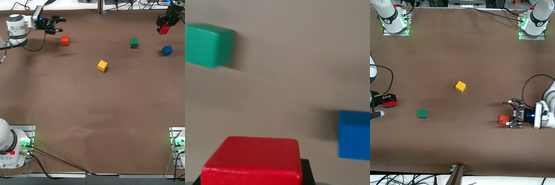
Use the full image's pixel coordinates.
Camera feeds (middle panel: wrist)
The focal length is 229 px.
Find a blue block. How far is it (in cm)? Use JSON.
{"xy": [360, 135], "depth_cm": 28.8}
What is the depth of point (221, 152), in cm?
13.4
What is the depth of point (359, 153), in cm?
29.5
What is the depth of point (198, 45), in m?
0.295
